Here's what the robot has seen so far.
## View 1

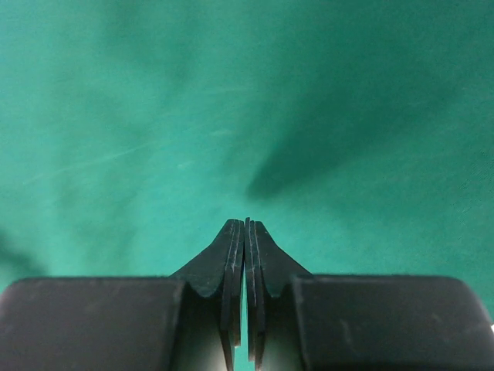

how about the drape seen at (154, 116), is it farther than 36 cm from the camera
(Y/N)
N
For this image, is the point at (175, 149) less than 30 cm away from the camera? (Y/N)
Y
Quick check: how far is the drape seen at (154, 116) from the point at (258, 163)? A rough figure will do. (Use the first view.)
Around 6 cm
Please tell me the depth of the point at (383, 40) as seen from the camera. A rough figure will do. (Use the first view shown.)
Around 11 cm
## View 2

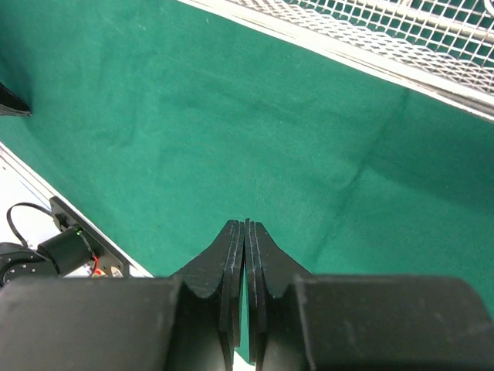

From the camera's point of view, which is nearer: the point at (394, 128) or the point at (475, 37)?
The point at (475, 37)
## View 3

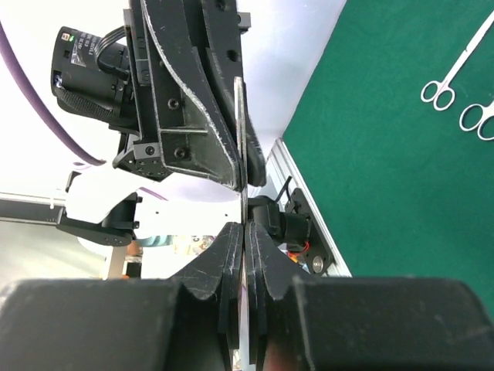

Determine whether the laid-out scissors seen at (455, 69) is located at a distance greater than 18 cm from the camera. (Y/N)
Y
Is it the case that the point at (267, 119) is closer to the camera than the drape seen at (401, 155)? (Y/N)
N
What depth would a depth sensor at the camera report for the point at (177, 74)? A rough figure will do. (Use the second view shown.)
Around 24 cm
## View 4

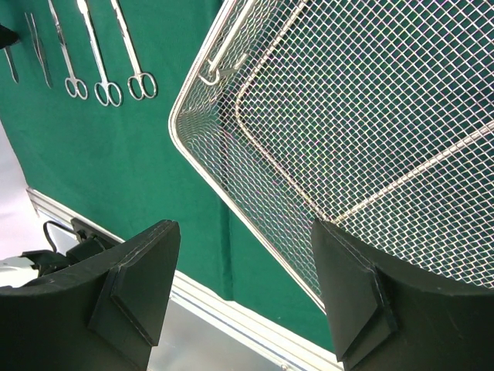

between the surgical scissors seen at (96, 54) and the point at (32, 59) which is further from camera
The point at (32, 59)
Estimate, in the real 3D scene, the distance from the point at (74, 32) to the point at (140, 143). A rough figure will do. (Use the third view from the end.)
Around 13 cm
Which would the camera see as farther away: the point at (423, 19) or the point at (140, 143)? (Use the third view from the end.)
The point at (140, 143)
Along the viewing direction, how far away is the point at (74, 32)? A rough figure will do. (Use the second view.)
Around 30 cm
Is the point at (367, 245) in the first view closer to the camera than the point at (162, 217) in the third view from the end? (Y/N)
Y
